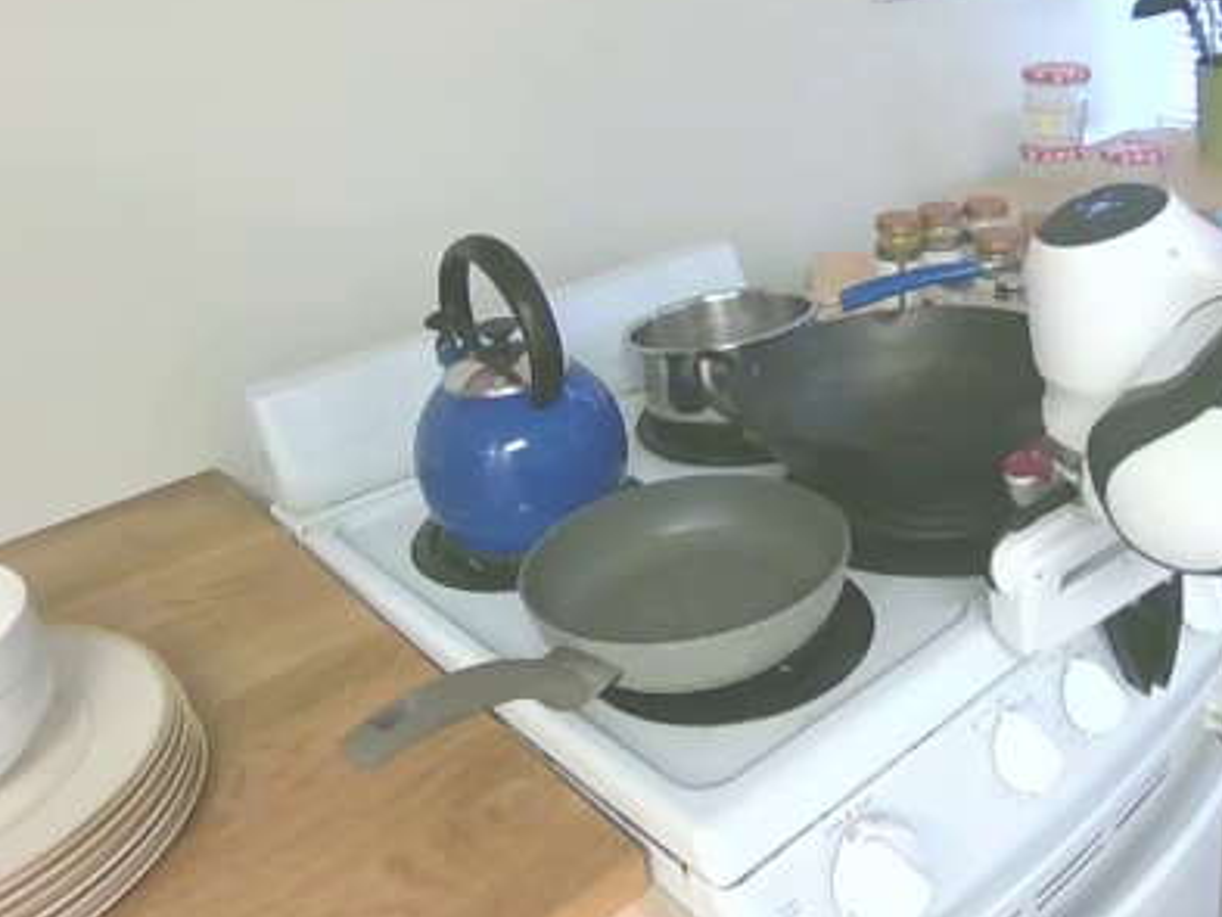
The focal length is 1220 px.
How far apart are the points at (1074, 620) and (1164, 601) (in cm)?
8.1
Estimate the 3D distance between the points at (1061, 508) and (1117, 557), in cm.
5.1
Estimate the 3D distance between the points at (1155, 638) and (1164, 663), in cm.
2.0
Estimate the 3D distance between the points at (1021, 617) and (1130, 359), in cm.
16.8
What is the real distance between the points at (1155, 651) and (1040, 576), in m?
0.144
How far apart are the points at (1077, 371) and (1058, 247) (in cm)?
6.9
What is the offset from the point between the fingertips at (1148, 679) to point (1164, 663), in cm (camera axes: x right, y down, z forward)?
0.4, -1.5, -1.9
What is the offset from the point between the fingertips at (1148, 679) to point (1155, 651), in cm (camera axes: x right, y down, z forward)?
-0.5, -2.5, -2.8
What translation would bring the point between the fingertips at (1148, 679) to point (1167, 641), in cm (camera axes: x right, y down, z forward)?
0.3, -3.1, -2.6
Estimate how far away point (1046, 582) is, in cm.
68.8
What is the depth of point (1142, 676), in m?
0.778
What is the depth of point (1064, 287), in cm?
61.7
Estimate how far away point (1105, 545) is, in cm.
70.3
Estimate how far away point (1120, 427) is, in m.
0.544
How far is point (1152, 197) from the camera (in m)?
0.612
